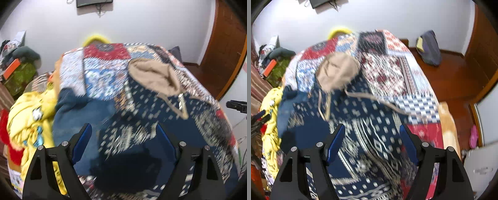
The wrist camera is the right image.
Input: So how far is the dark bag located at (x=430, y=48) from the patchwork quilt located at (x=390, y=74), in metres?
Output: Roughly 0.997 m.
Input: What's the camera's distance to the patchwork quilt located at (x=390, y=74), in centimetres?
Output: Roughly 35.0 cm.
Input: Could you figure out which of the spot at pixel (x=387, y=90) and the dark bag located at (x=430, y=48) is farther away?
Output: That's the dark bag located at (x=430, y=48).
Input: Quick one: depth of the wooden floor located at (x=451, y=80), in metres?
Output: It's about 0.840 m away.
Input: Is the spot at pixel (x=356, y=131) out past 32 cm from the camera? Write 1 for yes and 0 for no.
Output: 0
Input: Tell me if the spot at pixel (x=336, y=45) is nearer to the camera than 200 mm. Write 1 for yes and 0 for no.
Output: 0
